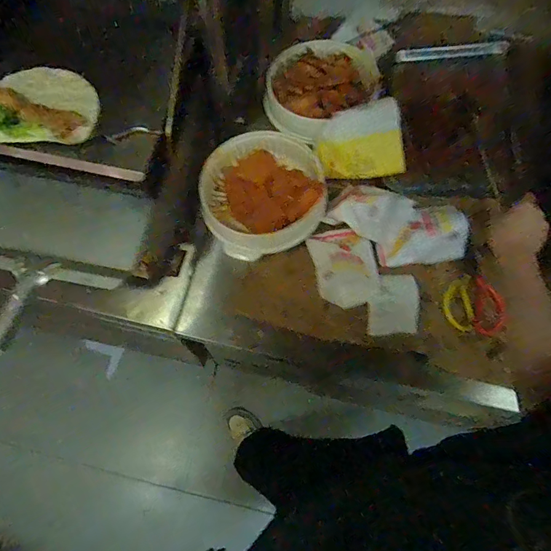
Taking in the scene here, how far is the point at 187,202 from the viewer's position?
668 millimetres

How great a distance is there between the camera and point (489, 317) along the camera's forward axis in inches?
24.54

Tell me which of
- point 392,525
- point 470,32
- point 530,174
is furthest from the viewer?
point 470,32

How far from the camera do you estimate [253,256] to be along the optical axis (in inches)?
24.56

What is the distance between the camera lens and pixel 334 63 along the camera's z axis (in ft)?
2.372

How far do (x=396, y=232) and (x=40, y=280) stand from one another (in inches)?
22.29

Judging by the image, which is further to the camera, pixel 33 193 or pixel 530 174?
pixel 33 193

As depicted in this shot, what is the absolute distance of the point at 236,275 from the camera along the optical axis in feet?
2.232

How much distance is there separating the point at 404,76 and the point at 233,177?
474mm

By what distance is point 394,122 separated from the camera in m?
0.628

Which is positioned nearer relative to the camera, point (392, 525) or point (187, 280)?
point (392, 525)

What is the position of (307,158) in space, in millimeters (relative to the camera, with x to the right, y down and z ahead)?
(56, -203, 649)

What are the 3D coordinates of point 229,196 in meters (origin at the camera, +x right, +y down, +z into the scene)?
(-0.086, -0.145, 0.676)

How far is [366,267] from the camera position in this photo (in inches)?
23.42

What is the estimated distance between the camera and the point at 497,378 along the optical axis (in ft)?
1.901

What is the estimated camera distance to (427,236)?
613 millimetres

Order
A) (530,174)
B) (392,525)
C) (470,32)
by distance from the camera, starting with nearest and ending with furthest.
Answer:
(392,525) → (530,174) → (470,32)

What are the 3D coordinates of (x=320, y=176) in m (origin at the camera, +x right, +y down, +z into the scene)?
(0.077, -0.171, 0.641)

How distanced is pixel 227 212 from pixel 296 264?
6.16 inches

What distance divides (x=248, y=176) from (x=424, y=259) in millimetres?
339

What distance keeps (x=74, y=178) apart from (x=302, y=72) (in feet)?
1.504

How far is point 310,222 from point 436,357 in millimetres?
303
